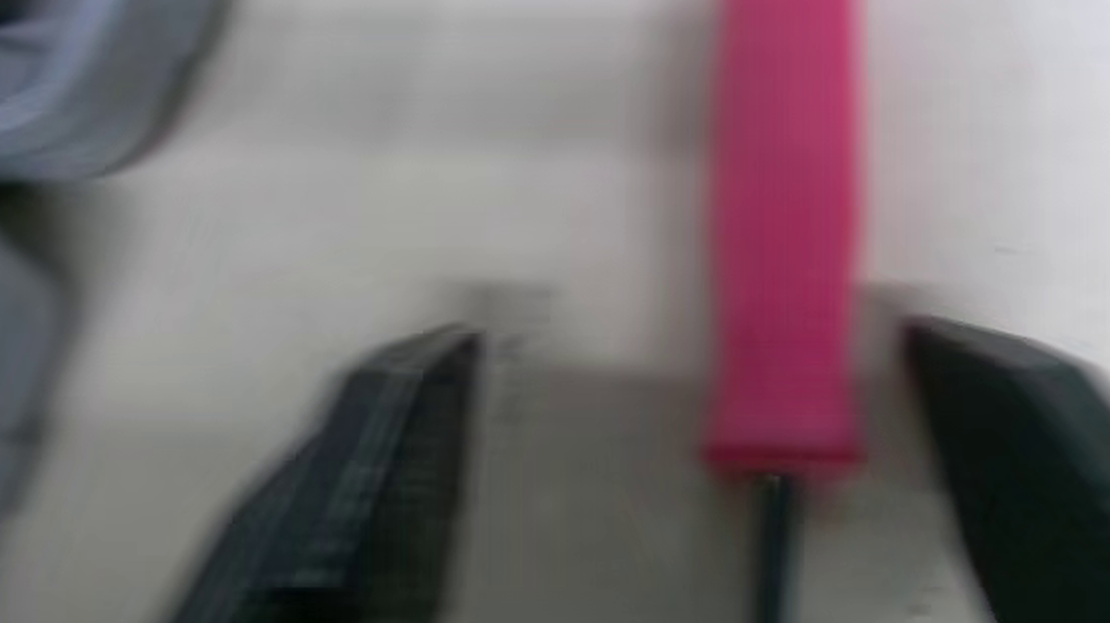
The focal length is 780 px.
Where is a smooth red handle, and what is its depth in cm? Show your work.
Position in the image: (787, 108)
Edge pixels: (713, 172), (854, 172)
Size in pixels = 854 - 713 = 141 px
True size: about 1.8 cm
Depth = focal length * true size / size in pixels = 780 * 1.8 / 141 = 10.0 cm
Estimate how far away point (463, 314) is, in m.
0.108
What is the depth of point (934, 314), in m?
0.103
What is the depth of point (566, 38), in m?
0.125
